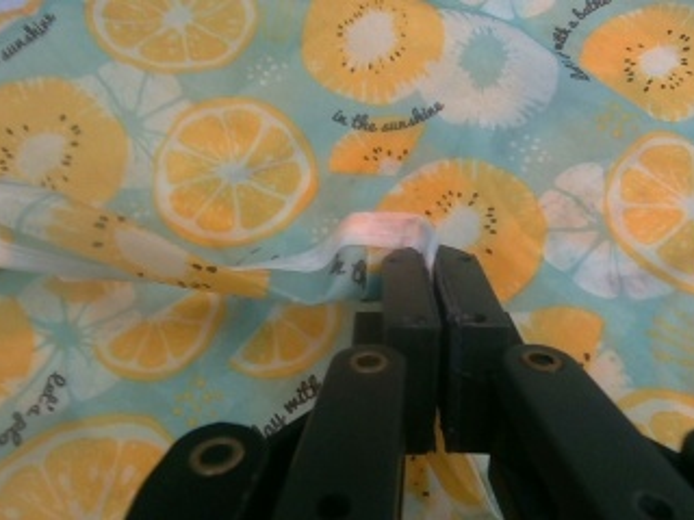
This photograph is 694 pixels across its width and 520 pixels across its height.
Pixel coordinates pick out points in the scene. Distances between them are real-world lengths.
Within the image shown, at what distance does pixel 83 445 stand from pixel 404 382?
89mm

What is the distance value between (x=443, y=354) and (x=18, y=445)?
105 mm

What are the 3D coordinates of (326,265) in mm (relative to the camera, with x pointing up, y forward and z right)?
(-1, 106, -4)

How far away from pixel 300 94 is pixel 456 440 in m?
0.118

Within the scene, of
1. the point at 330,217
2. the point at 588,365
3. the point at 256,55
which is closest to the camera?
the point at 588,365

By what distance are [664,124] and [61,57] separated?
0.192 m

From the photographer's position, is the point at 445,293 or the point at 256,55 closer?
the point at 445,293

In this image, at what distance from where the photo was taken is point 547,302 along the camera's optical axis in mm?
119

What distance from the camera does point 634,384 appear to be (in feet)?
0.355

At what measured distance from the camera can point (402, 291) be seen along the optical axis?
87 mm

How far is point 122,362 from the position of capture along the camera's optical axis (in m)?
0.125

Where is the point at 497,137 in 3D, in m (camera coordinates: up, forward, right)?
(0.038, 0.141, 0.046)

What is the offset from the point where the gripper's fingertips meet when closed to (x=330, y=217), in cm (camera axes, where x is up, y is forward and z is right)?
(1.9, 2.5, -2.2)

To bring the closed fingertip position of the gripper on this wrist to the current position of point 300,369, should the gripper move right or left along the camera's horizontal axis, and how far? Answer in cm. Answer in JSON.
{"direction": "left", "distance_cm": 2.9}

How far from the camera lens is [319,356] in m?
0.120

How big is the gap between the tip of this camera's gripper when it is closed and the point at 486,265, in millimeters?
25

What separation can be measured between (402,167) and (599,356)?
75mm

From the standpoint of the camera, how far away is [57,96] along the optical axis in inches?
6.10

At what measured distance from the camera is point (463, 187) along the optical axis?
135 mm

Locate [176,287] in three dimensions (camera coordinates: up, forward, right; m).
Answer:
(-0.007, 0.132, -0.046)

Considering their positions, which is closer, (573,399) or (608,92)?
(573,399)

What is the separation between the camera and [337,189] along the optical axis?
140mm

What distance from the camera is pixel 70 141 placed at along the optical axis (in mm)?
151

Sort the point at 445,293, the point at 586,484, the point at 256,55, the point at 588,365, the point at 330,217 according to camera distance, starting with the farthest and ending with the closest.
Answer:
1. the point at 256,55
2. the point at 330,217
3. the point at 588,365
4. the point at 445,293
5. the point at 586,484

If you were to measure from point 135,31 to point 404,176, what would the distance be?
0.340 feet

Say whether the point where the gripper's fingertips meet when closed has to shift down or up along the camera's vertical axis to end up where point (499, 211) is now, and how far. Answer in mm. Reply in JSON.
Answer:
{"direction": "up", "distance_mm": 20}

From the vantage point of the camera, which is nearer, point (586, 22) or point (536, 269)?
point (536, 269)
